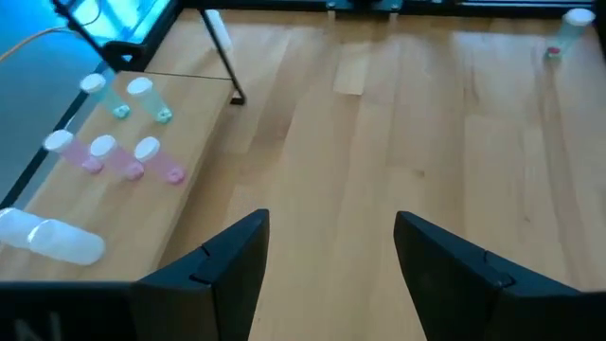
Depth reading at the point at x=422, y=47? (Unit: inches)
around 19.2 inches

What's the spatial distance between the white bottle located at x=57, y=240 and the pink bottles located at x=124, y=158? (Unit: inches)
around 4.1 inches

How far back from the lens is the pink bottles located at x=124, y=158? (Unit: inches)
around 13.7 inches

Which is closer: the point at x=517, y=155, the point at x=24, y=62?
the point at x=517, y=155

